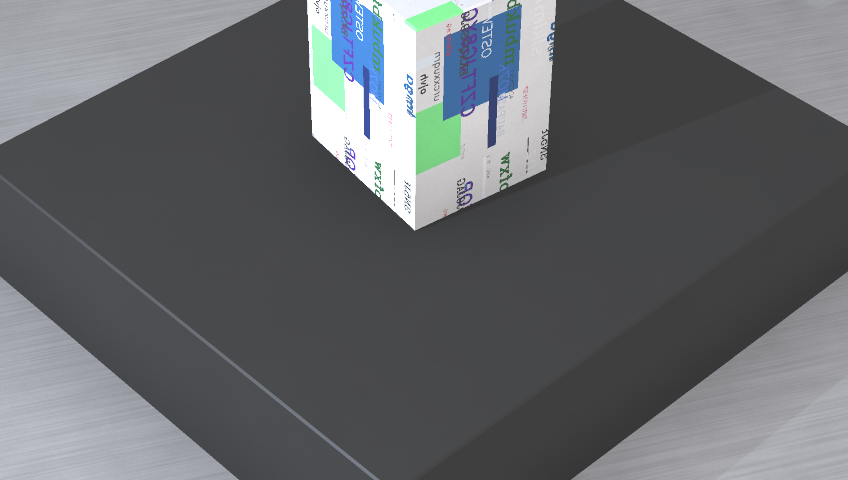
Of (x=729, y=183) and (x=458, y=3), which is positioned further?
(x=729, y=183)

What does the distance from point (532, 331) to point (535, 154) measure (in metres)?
0.084

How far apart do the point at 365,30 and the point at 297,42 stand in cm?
12.0

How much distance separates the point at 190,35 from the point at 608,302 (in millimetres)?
301

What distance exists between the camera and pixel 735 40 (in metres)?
0.919

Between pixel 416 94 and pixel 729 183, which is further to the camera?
pixel 729 183

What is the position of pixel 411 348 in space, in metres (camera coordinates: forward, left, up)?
(0.682, 0.004, -0.037)

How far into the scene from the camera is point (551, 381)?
67.1 centimetres

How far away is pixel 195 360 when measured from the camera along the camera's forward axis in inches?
27.39

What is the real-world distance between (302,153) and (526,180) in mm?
85

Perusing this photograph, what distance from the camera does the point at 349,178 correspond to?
2.457 ft

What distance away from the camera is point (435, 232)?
28.60 inches

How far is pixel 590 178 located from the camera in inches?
29.52

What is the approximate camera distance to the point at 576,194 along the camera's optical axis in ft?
2.437

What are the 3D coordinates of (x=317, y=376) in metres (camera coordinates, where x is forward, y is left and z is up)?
(0.671, 0.036, -0.046)

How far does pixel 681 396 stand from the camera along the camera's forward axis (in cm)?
74.8

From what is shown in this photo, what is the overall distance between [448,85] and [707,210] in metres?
0.113

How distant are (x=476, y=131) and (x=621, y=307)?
0.268ft

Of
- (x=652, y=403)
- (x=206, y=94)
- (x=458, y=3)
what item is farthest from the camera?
(x=206, y=94)

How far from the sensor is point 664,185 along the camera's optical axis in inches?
29.41

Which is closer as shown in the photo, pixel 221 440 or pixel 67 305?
pixel 221 440

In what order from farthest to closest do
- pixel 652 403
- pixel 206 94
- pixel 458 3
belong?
1. pixel 206 94
2. pixel 652 403
3. pixel 458 3

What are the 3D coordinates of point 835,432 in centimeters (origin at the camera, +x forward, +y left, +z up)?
(73.6, -15.1, -7.0)
